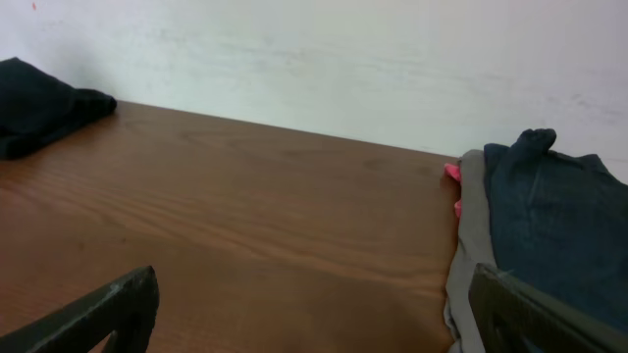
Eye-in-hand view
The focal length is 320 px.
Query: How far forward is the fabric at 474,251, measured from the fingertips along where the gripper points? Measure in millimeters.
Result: 195 millimeters
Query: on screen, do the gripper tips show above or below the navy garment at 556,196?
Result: below
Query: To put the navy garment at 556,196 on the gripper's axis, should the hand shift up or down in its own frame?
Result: down
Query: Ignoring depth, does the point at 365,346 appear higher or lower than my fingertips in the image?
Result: lower
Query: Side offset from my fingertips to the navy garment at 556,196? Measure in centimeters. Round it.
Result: right: 30 centimeters
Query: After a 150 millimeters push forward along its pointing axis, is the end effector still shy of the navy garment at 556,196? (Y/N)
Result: Y
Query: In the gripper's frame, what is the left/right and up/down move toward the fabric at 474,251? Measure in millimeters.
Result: right: 168 millimeters and down: 137 millimeters
